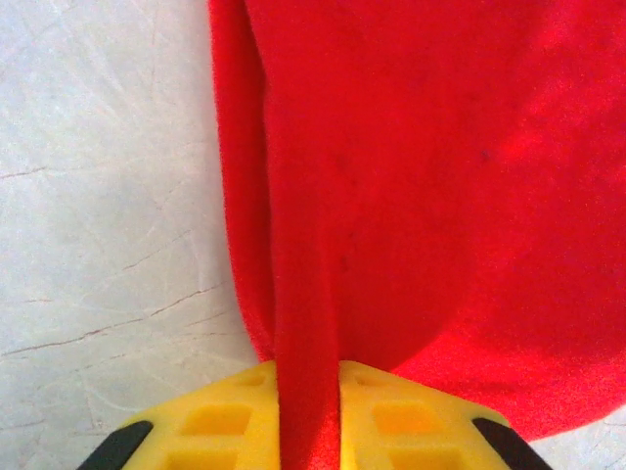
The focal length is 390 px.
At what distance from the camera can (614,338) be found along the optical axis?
13.3 cm

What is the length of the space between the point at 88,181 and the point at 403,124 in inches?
2.90

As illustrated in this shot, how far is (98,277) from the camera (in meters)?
0.080

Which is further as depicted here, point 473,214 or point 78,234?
point 473,214

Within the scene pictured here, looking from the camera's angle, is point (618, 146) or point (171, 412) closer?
point (171, 412)

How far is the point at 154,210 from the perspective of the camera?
0.083 m

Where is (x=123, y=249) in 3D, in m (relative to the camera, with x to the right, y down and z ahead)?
(-0.039, 0.003, 0.081)

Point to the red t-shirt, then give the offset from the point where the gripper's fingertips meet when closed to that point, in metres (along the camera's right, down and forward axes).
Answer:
(441, 176), offset (0.035, -0.051, 0.010)

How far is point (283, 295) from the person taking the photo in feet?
0.281

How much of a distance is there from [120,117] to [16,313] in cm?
4.4

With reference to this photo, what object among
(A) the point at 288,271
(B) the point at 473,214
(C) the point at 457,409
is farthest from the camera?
(B) the point at 473,214

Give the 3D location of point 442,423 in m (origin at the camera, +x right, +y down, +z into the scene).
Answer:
(0.023, 0.031, 0.063)

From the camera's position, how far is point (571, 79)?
0.117 metres

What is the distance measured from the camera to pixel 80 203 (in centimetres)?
7.8

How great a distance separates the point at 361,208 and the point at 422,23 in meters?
0.050

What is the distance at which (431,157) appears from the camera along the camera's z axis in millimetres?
101

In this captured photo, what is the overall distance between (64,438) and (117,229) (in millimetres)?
44

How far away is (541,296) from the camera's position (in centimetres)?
12.0
